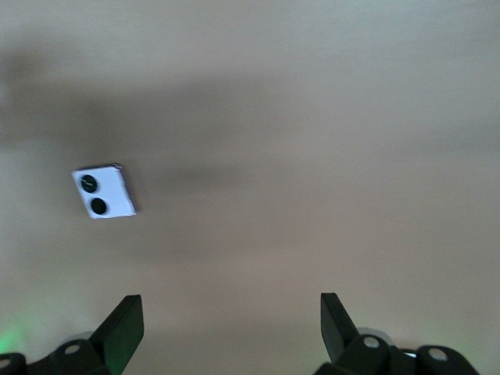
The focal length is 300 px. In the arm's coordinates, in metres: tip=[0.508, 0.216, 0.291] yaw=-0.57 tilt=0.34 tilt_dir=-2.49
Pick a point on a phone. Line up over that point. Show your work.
Phone: at (104, 192)
Going straight down, the gripper lands at: (266, 143)
Gap right in the picture ~ -0.250 m
Gap up in the picture ~ -0.078 m
Picture right, in the arm's axes = (cos(yaw), sin(yaw)) = (cos(-0.57), sin(-0.57)) = (0.842, -0.540)
Picture up, in the arm's axes = (-sin(yaw), cos(yaw)) = (0.540, 0.842)
Move = gap right * picture right + gap up * picture up = -0.250 * (0.842, -0.540) + (-0.078) * (0.540, 0.842) = (-0.253, 0.069) m
Target = tip + move = (0.508, 0.216) + (-0.253, 0.069) = (0.255, 0.285) m
Distance to move = sqrt((-0.253)**2 + 0.069**2) = 0.262 m
Lined up before moving (within 0.02 m)? 0.262 >= 0.02, so no
